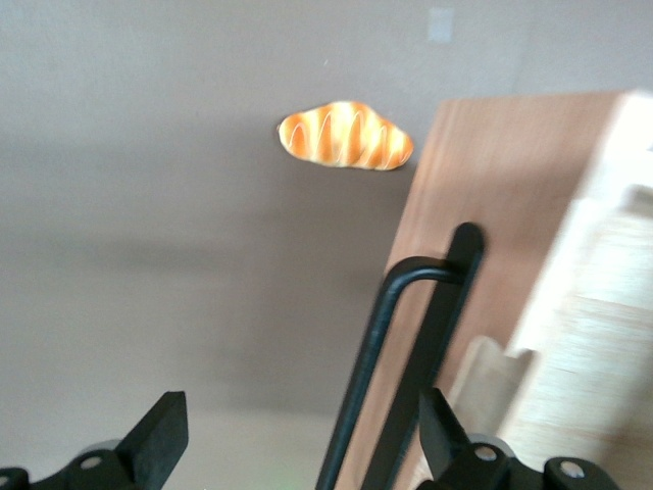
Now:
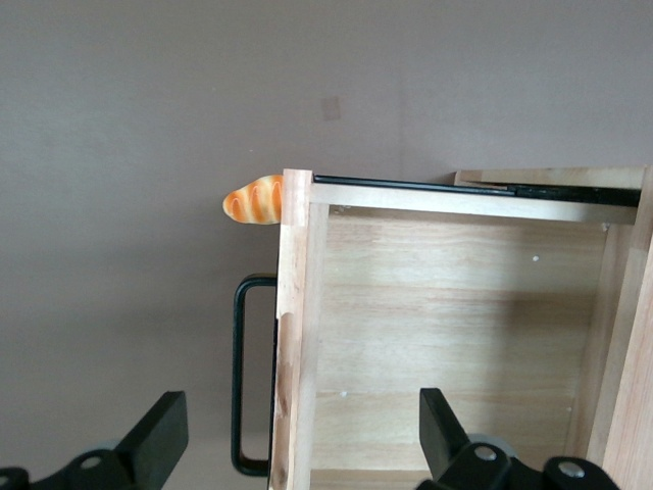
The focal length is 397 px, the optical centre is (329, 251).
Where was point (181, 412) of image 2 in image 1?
on the gripper
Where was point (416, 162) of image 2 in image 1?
hidden
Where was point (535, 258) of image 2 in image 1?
out of view
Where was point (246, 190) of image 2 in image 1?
[316, 115]
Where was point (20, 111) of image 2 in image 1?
out of view
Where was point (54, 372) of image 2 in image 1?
[12, 311]
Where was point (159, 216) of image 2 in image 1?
[186, 129]
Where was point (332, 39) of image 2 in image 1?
out of view
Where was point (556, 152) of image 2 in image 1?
out of view
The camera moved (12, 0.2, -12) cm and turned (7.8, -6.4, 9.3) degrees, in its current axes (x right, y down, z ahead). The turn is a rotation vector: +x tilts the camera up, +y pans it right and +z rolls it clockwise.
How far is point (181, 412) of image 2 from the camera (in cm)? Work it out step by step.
Match in image 1: it moves with the camera, so can't triangulate
Depth ≈ 14.3 cm
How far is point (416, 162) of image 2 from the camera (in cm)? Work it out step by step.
Match in image 1: hidden, so can't triangulate
Depth ≈ 54.3 cm
